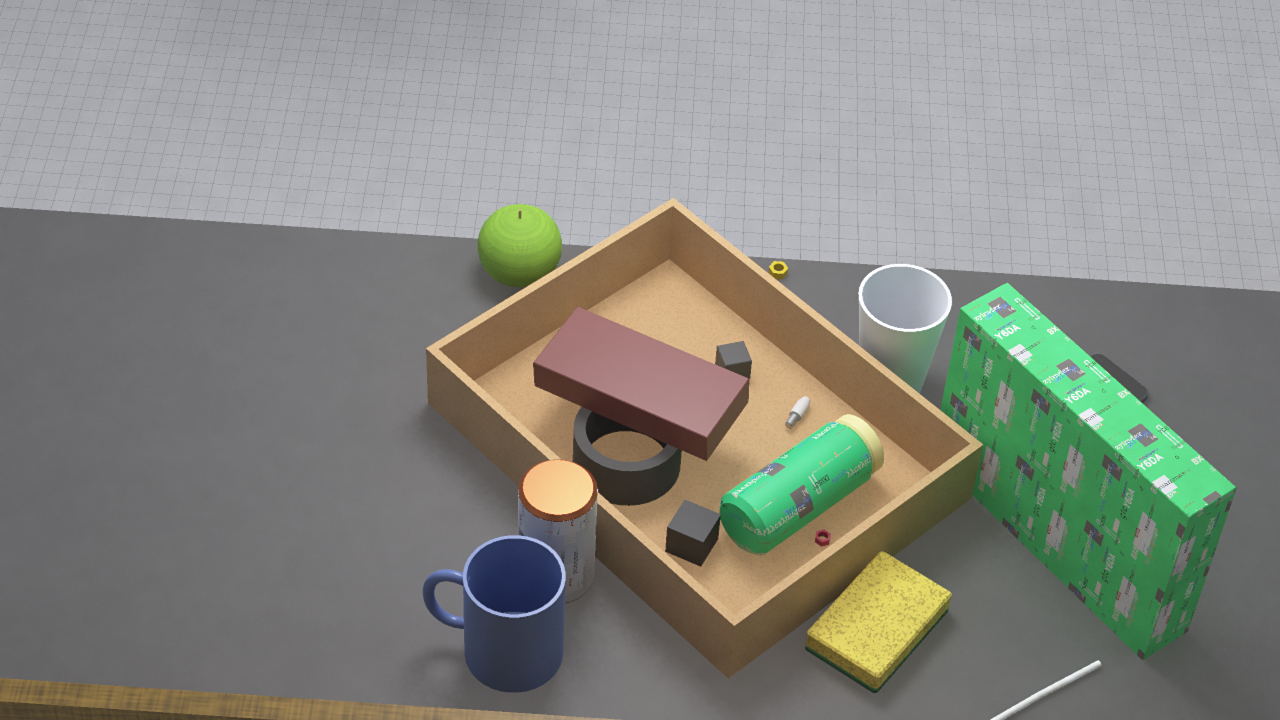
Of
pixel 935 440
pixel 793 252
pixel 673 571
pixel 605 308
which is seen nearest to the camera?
pixel 673 571

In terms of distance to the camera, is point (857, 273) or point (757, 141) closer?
point (857, 273)

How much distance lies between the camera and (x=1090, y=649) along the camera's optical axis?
2.151 meters

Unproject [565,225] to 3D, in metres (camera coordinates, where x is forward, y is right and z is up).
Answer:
(3.443, -0.102, 0.184)

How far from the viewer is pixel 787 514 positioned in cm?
216.9

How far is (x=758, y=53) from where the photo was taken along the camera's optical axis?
369.7cm

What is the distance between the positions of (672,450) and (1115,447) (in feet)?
1.296

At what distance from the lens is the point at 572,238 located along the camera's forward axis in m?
3.427

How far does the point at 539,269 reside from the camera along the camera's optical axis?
7.773 feet

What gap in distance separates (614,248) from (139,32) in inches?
60.59

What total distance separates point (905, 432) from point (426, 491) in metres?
0.433

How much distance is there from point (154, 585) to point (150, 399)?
0.212 m

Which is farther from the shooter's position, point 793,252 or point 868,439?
point 793,252

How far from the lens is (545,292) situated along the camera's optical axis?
2319mm

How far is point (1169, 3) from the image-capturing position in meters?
3.811

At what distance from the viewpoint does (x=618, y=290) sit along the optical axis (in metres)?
2.407

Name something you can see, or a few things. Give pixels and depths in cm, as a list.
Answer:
- cup [903,319]: 232.9 cm
- can [562,517]: 207.1 cm

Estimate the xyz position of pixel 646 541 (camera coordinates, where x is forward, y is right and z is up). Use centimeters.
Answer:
(211.5, 0.5, -15.2)
